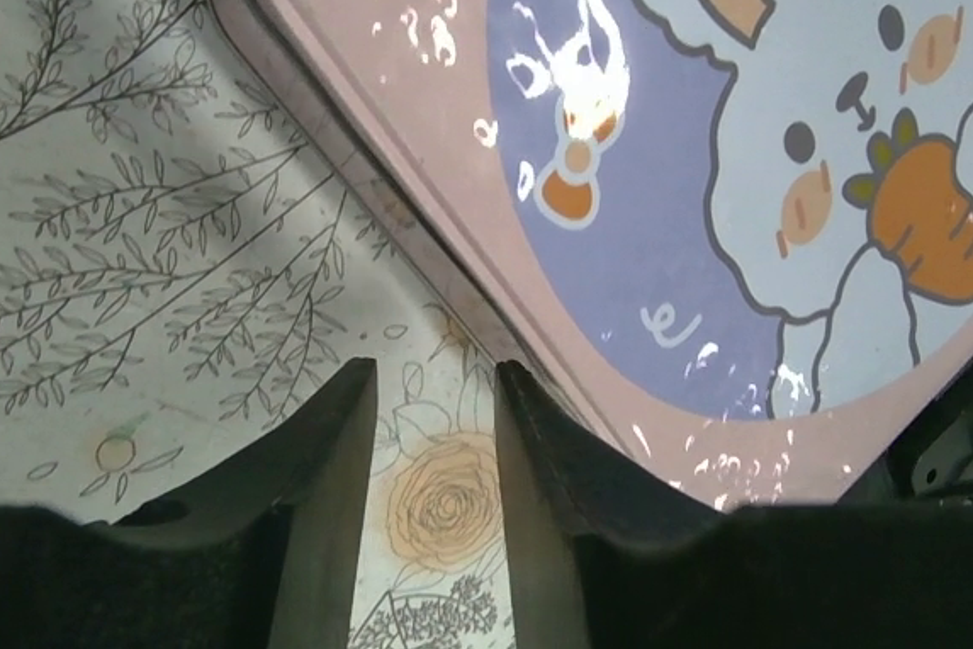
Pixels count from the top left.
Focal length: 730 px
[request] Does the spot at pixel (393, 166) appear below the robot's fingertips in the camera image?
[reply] No.
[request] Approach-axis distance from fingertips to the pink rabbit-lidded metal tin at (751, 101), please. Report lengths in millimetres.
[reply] Around 34 mm forward.
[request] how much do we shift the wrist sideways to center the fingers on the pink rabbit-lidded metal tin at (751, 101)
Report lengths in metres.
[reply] From here, 0.060 m to the right.
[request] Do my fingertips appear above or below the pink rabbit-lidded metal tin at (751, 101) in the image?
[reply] In the image, the fingertips are below the pink rabbit-lidded metal tin at (751, 101).
